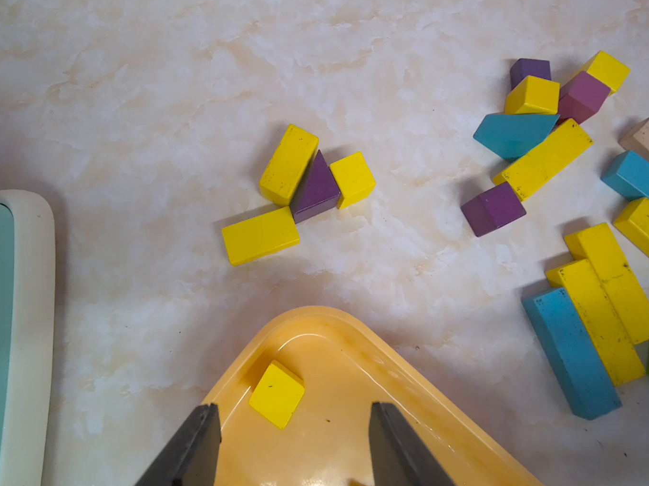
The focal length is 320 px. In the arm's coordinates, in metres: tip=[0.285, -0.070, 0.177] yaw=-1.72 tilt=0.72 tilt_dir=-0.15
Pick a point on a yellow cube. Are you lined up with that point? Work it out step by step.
Yellow cube: pixel (276, 395)
Going straight down, the gripper lands at: (291, 370)
Error right in the image ≈ -0.010 m
Error up in the image ≈ -0.014 m
Image right, in the arm's axes = (cos(yaw), sin(yaw)) = (cos(-1.72), sin(-1.72)) = (-0.149, -0.989)
Image up, in the arm's axes = (-sin(yaw), cos(yaw)) = (0.989, -0.149)
Move = error right × image right + error up × image up = -0.010 × (-0.149, -0.989) + (-0.014) × (0.989, -0.149) = (-0.012, 0.012) m
Target = tip + move = (0.285, -0.070) + (-0.012, 0.012) = (0.273, -0.058) m
Distance to move = √((-0.012)² + 0.012²) = 0.017 m
Lined up (within 0.02 m)? 0.017 < 0.02, so yes
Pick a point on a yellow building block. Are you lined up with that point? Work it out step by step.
Yellow building block: pixel (575, 276)
Going straight down, the gripper lands at: (291, 370)
Error right in the image ≈ 0.233 m
Error up in the image ≈ 0.066 m
Image right, in the arm's axes = (cos(yaw), sin(yaw)) = (cos(-1.72), sin(-1.72)) = (-0.149, -0.989)
Image up, in the arm's axes = (-sin(yaw), cos(yaw)) = (0.989, -0.149)
Move = error right × image right + error up × image up = 0.233 × (-0.149, -0.989) + 0.066 × (0.989, -0.149) = (0.031, -0.240) m
Target = tip + move = (0.285, -0.070) + (0.031, -0.240) = (0.316, -0.310) m
Distance to move = √(0.031² + (-0.240)²) = 0.242 m
Lined up (within 0.02 m)? 0.242 ≥ 0.02, so no
